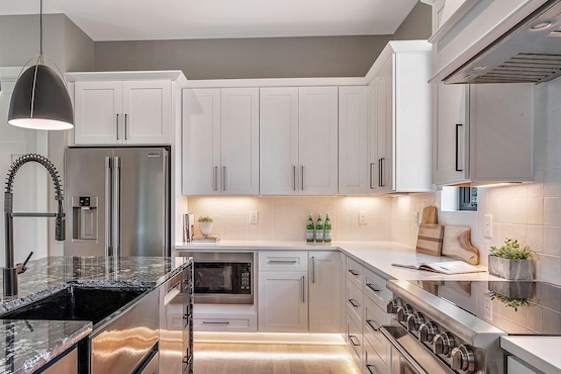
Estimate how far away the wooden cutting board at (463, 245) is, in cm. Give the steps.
Opposite edges: (468, 226), (468, 264)
True size: about 23.9 cm
Size in the image = 264 - 226 = 38 px
Focal length: about 470 px
Distance = focal length * true size / size in the image = 470 * 23.9 / 38 = 295.6 cm
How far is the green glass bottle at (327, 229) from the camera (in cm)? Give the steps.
Opposite edges: (327, 214), (327, 244)
True size: about 28.2 cm
Size in the image = 244 - 214 = 30 px
Distance = focal length * true size / size in the image = 470 * 28.2 / 30 = 441.8 cm
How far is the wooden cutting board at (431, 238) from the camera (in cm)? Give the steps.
Opposite edges: (429, 223), (429, 256)
True size: about 22.8 cm
Size in the image = 256 - 223 = 33 px
Distance = focal length * true size / size in the image = 470 * 22.8 / 33 = 324.7 cm
